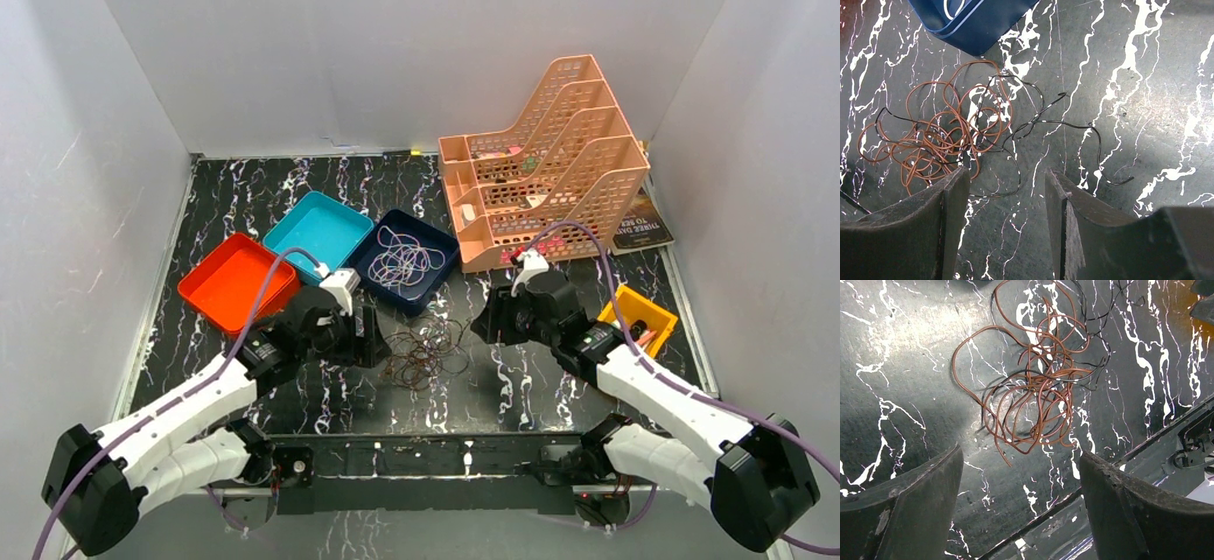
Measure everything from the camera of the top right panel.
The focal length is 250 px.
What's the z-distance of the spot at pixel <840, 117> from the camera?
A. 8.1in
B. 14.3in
B.
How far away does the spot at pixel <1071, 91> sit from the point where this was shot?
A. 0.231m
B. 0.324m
A.
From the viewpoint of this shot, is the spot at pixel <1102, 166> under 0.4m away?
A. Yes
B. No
A.
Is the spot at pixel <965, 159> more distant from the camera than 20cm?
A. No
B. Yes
B.
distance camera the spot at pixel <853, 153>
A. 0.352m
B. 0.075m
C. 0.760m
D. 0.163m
A.
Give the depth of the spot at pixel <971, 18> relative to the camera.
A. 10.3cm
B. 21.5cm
B.
